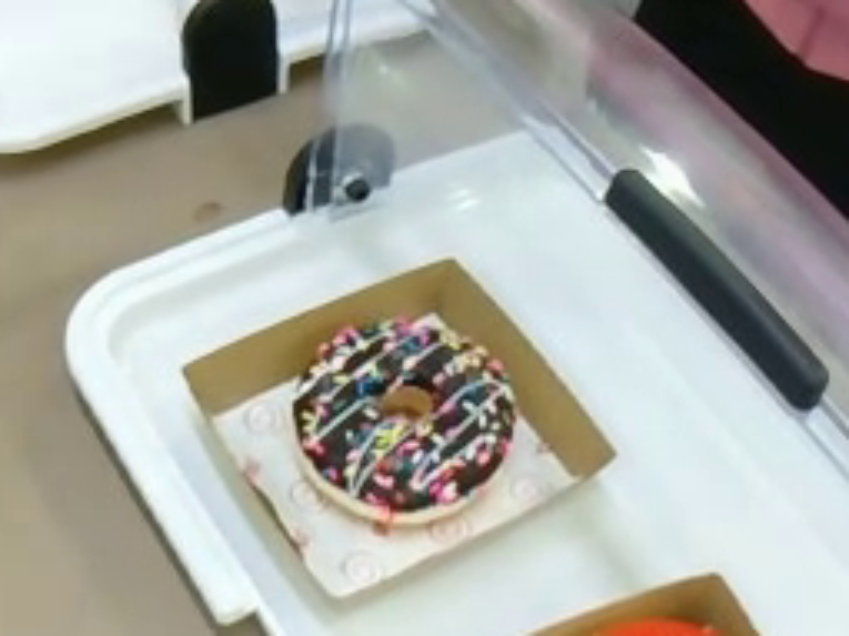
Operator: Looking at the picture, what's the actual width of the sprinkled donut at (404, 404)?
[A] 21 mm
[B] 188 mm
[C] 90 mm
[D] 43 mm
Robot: C
